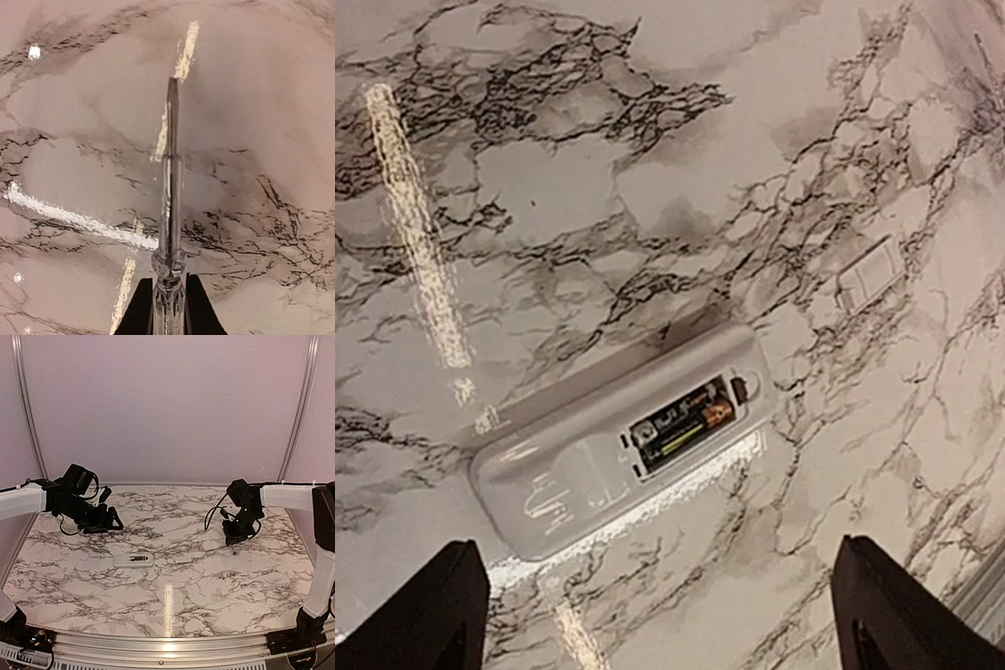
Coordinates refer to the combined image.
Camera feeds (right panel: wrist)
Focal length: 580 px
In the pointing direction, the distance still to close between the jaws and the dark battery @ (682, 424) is 11.7 cm.
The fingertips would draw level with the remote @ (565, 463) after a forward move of 9.0 cm.
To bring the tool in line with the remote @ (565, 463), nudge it left.
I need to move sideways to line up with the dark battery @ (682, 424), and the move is 1.0 cm right.
